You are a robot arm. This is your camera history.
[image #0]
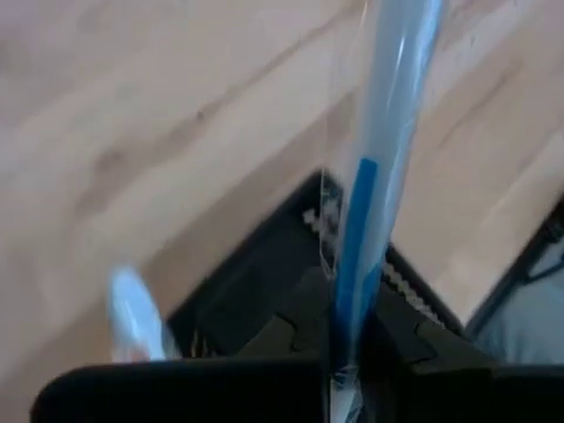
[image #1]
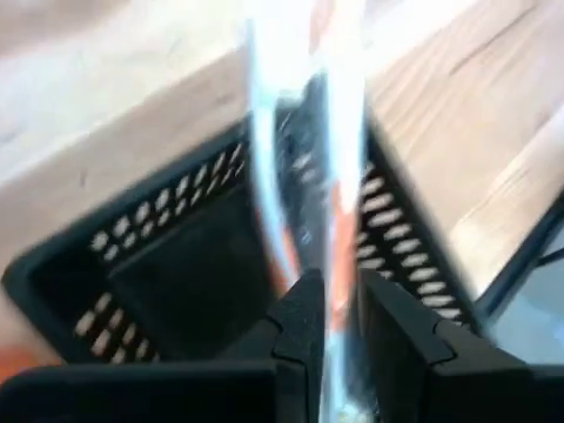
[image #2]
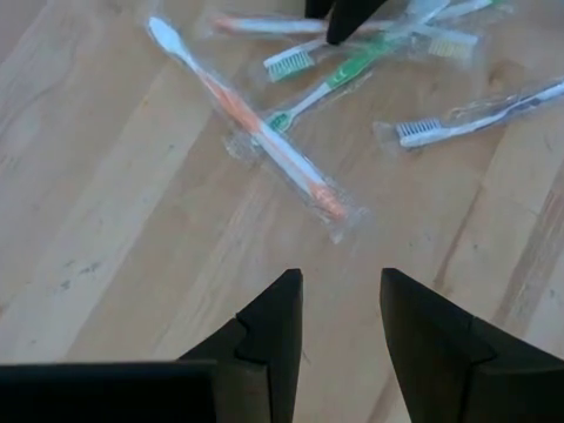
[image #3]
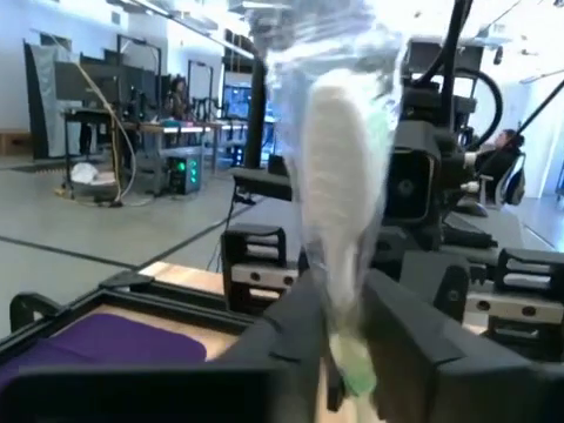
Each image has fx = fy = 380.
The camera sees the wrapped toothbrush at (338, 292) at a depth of 3.4 inches.
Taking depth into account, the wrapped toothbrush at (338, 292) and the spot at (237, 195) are 43.7 inches apart.
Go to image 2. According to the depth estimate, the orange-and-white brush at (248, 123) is 10.4 inches from the camera.
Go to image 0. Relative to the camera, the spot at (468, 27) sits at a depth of 11.7 inches.
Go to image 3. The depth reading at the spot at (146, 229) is 142.0 inches.
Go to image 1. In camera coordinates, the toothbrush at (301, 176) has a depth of 4.6 inches.
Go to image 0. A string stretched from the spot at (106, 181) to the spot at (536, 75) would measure 13.7 inches.
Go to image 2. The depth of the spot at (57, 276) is 9.8 inches.
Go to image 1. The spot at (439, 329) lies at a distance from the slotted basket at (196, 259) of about 4.3 inches.
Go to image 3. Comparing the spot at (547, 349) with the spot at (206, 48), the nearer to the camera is the spot at (547, 349).
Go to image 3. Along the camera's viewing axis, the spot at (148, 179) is 192.8 inches out.
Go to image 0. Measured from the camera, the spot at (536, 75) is 12.5 inches away.
